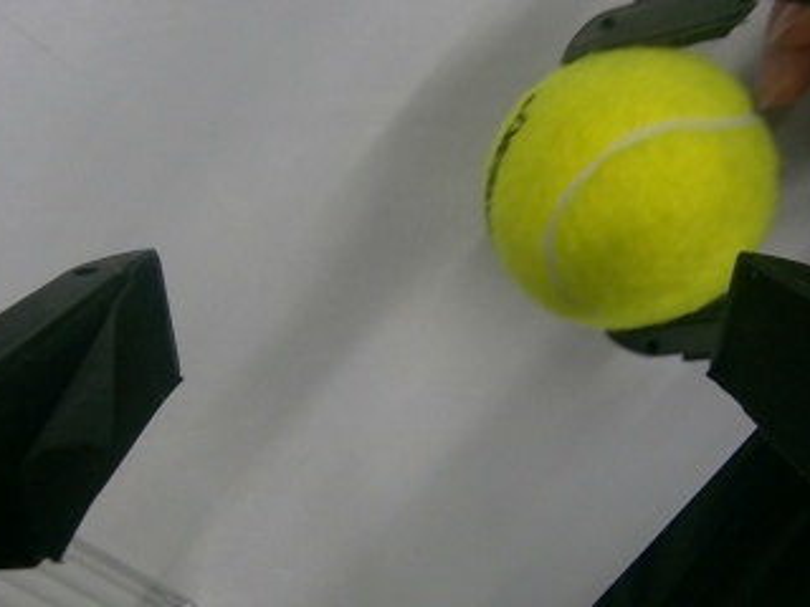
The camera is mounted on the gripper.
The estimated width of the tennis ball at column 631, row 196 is 6.1 cm.
